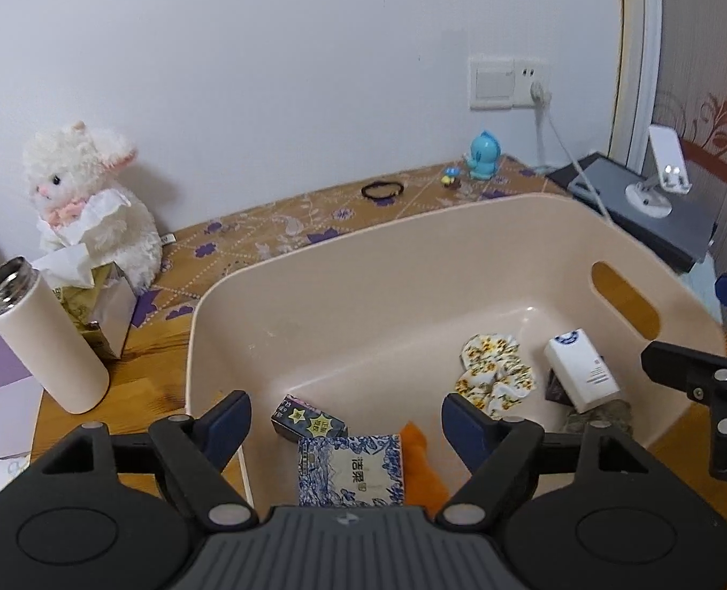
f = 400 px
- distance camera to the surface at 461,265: 306 mm
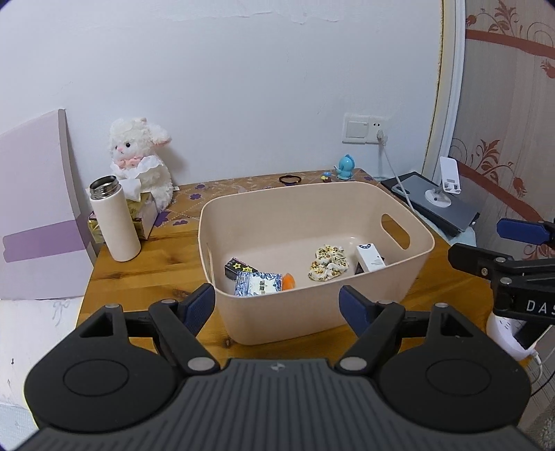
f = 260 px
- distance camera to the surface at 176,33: 446 mm
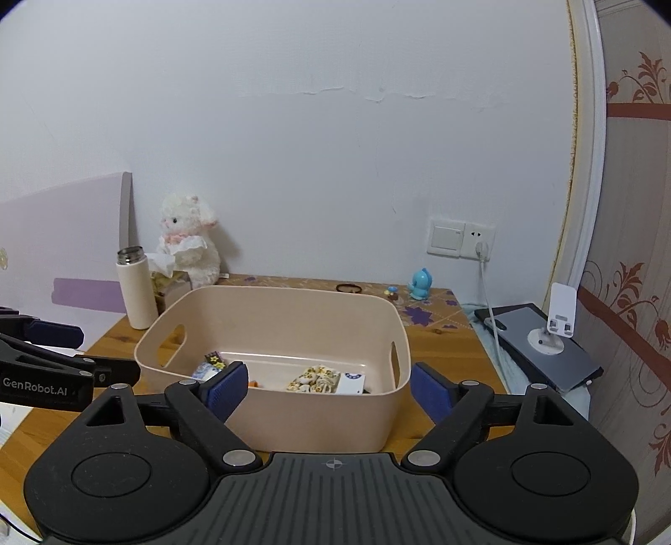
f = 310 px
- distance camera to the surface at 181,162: 658 mm
